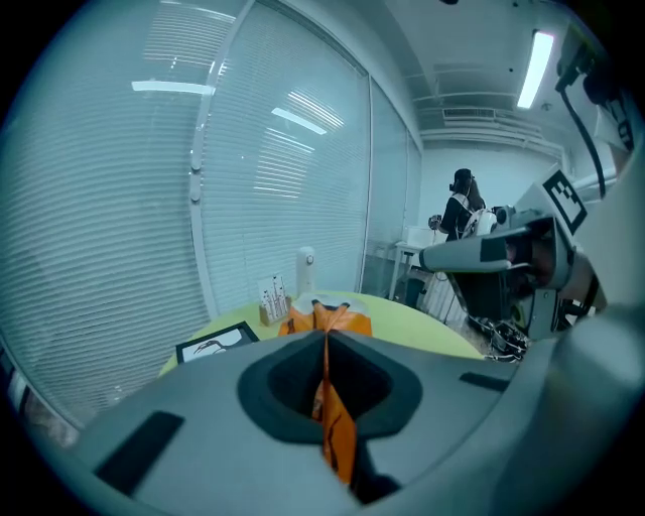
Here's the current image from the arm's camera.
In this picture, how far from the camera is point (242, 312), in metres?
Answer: 0.432 m
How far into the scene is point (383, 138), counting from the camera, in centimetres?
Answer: 108.4 cm
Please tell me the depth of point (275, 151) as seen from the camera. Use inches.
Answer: 20.2 in
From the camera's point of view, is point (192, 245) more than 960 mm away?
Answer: no
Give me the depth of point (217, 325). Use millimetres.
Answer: 360 mm
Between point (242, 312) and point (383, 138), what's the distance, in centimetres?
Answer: 158.3 cm
